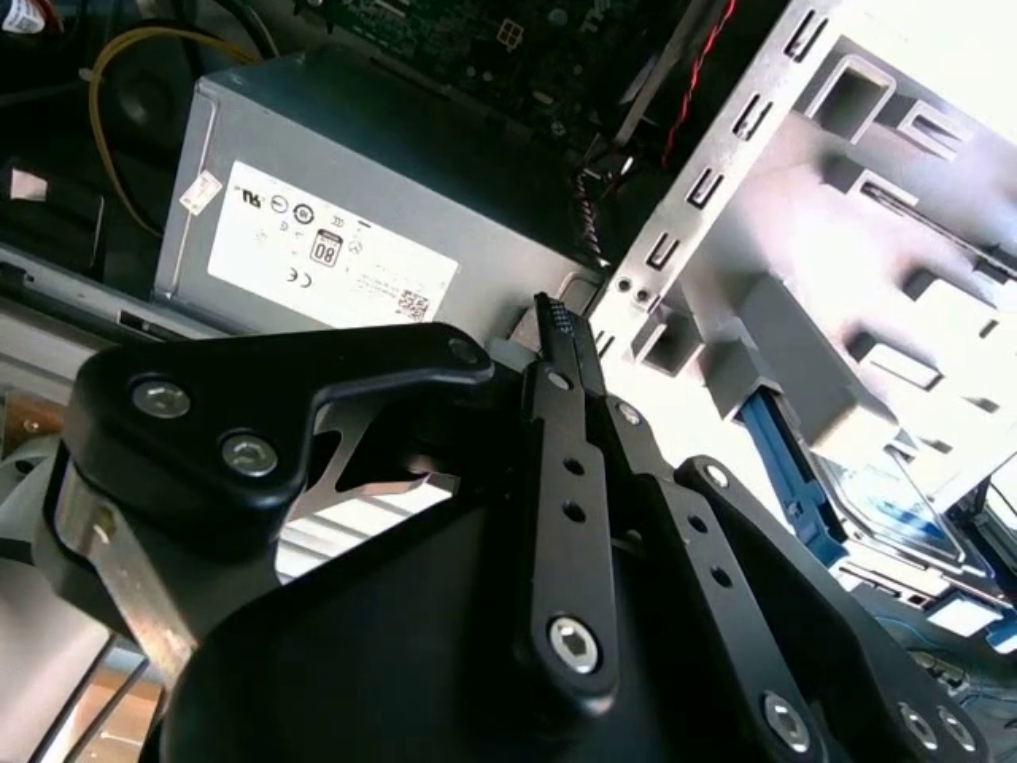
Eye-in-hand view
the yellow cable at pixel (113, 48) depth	27.0 cm
